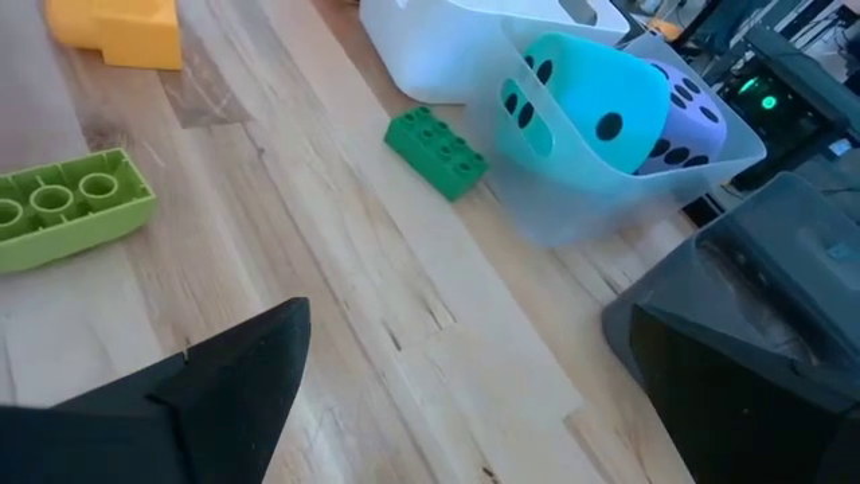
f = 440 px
The horizontal direction the green brick at pixel (434, 149) must move in the image to reach the teal dotted die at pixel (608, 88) is right.
The horizontal direction the green brick at pixel (434, 149) must move in the image to reach the white bin at pixel (574, 210) is right.
Looking at the image, the white bin at pixel (574, 210) is positioned relative to the teal dotted die in this vertical direction: down.
